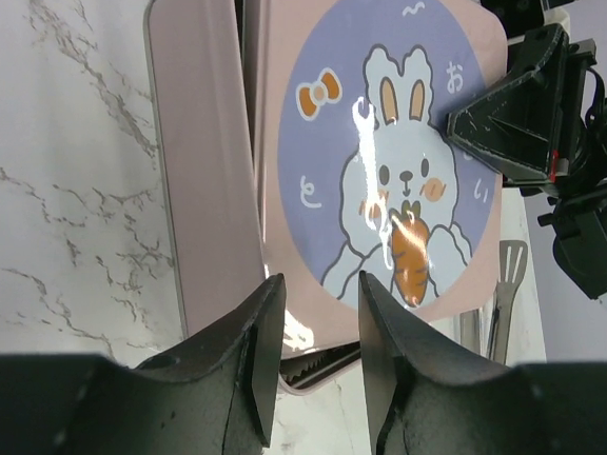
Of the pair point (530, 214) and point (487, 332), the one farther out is point (530, 214).
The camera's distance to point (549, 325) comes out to 27.8in.
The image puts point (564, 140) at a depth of 9.9in.
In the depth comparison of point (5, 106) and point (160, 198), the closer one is point (5, 106).
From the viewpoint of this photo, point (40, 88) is 6.0in away.
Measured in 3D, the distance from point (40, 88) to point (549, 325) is 31.5in.
